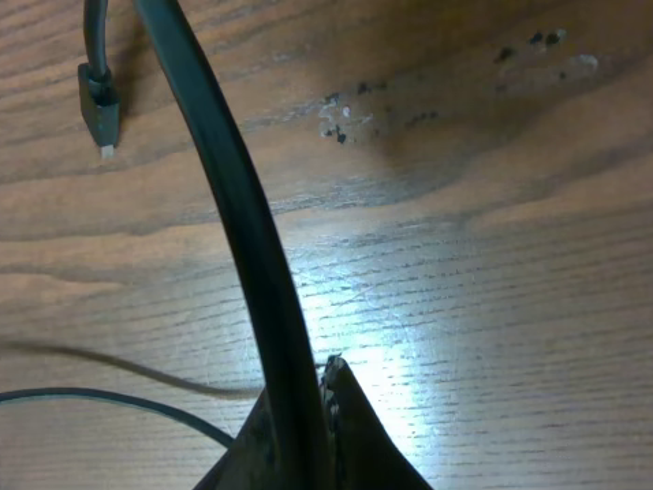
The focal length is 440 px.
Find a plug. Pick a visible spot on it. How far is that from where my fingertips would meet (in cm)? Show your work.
Where the fingertips would meet: pixel (302, 406), depth ≈ 9.5 cm
Plug: pixel (99, 97), depth ≈ 15.2 cm
Forward = object depth - fingertip depth = 15.2 - 9.5 = 5.7 cm
Right of the fingertips ≈ -7.0 cm
Down from the fingertips ≈ -8.5 cm
Total distance = √(forward² + right² + down²) = √(5.7² + (-7.0)² + (-8.5)²) = 12.4 cm
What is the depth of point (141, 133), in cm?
16.1
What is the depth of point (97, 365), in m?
0.200
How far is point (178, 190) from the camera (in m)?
0.165
